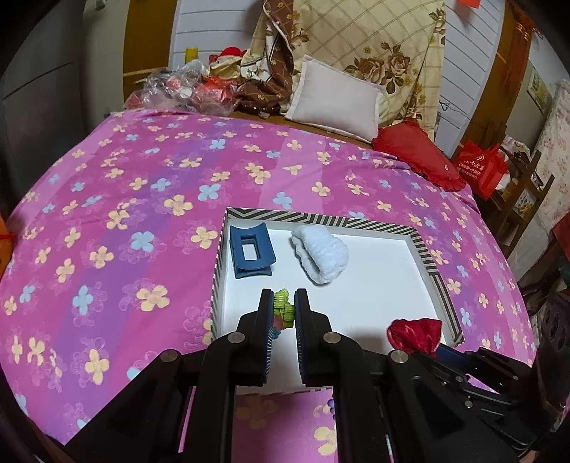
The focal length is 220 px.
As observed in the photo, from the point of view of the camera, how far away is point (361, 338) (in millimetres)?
235

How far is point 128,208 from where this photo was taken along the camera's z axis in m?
0.291

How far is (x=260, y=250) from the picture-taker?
0.261 metres

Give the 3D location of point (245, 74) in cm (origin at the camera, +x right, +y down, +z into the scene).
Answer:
(-16.2, -67.5, 70.4)

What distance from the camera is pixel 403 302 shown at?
282 mm

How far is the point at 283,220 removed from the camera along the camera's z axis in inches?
12.24

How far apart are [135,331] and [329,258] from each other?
0.242m

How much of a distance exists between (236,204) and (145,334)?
9.35 inches

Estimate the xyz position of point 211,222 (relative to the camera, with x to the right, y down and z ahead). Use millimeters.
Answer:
(-110, -25, 311)

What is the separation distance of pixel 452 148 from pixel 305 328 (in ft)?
5.035

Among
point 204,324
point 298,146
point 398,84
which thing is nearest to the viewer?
point 204,324

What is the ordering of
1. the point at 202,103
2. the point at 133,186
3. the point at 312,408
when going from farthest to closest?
1. the point at 202,103
2. the point at 133,186
3. the point at 312,408

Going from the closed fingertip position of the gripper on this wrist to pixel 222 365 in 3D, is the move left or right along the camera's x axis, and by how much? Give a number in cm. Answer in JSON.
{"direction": "left", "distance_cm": 2.1}

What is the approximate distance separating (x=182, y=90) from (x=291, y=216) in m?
0.779

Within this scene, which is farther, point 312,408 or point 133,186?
point 133,186

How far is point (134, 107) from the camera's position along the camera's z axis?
0.585 metres

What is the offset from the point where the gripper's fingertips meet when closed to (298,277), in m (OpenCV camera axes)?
(0.016, 0.014, 0.147)

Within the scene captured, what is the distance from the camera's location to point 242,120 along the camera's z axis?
0.618 metres

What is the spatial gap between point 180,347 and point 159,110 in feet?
2.439

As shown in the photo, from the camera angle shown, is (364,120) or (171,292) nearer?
(171,292)

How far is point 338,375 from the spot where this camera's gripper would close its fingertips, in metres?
0.073

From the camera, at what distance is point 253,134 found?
0.545 m

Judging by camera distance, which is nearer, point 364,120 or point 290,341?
point 290,341

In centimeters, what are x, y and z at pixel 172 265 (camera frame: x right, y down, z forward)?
(-14.4, 3.3, 25.2)

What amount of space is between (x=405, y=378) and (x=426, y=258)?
1.084 feet

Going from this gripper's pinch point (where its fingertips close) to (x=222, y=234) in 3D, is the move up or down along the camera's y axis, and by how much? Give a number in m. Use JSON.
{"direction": "up", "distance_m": 0.041}

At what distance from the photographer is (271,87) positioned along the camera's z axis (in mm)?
715
